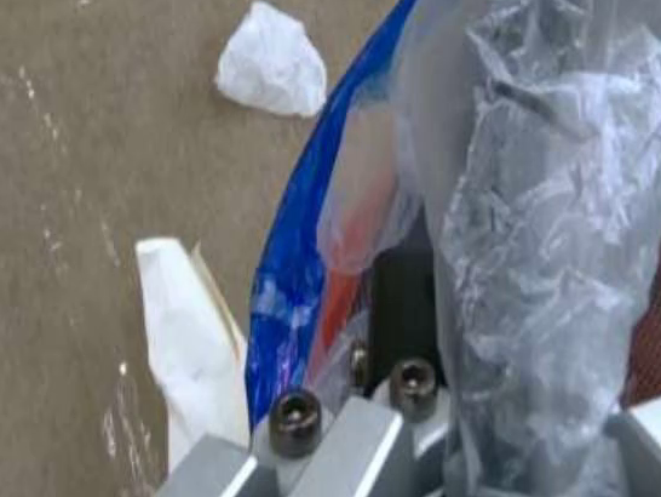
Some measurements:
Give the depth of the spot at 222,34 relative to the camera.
0.567 m.

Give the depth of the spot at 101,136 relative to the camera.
0.501 m.

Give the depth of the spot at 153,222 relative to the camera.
0.490 m.

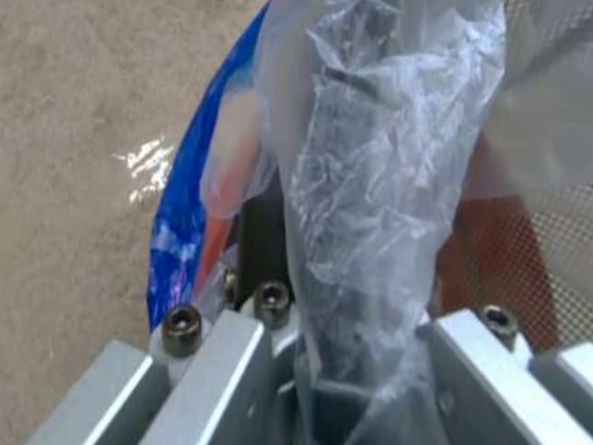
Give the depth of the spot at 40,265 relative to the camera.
0.364 m.

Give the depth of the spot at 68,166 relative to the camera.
0.391 m.

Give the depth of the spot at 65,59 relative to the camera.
0.411 m.

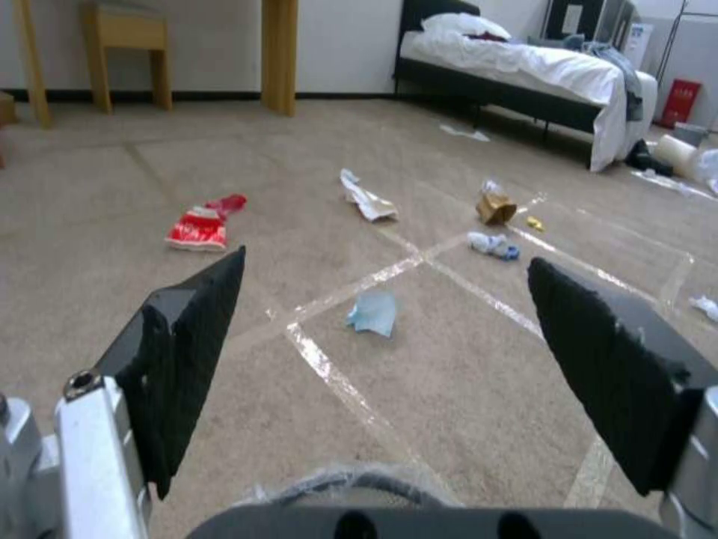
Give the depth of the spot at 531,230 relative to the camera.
1.567 m.

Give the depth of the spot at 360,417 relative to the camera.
0.694 m.

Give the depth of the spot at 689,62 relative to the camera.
5.547 m.

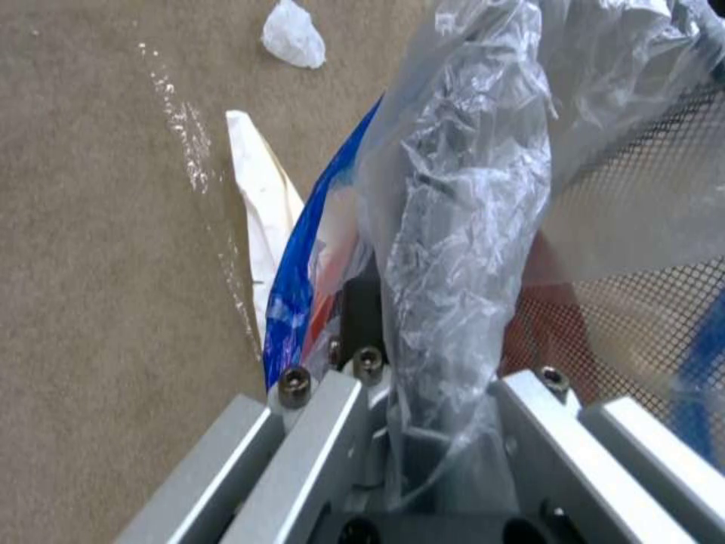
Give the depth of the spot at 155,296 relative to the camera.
0.398 m.

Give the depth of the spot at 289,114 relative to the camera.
0.541 m.

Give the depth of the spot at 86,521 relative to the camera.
0.324 m.

